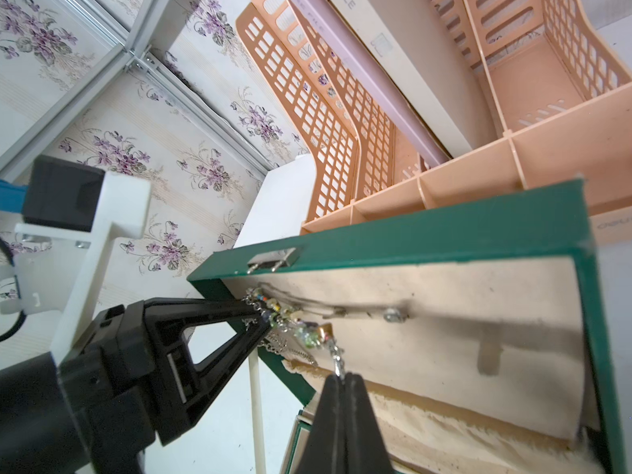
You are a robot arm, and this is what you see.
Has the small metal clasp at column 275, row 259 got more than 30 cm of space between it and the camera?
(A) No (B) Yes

A

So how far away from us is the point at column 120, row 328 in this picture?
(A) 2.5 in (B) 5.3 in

B

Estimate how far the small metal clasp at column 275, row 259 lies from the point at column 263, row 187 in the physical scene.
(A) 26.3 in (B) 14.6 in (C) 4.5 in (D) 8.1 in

A

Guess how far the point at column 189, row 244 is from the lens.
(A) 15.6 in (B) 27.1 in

B

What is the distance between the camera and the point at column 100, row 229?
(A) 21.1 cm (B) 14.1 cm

B

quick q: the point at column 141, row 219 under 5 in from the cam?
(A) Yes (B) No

B

